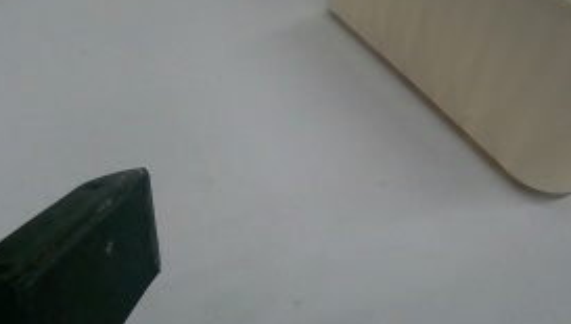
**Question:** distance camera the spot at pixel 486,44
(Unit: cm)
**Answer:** 18.6

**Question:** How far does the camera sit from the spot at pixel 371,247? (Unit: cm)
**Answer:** 17.7

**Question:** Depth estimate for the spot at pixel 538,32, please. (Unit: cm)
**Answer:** 16.0

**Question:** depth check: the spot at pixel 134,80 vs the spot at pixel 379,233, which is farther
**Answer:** spot at pixel 134,80

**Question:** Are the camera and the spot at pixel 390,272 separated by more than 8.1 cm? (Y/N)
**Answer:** Y

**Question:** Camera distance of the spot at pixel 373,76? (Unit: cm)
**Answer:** 26.0

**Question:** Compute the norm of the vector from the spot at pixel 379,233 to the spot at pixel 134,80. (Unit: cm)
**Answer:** 15.4

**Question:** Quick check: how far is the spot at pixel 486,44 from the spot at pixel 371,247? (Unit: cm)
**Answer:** 10.0

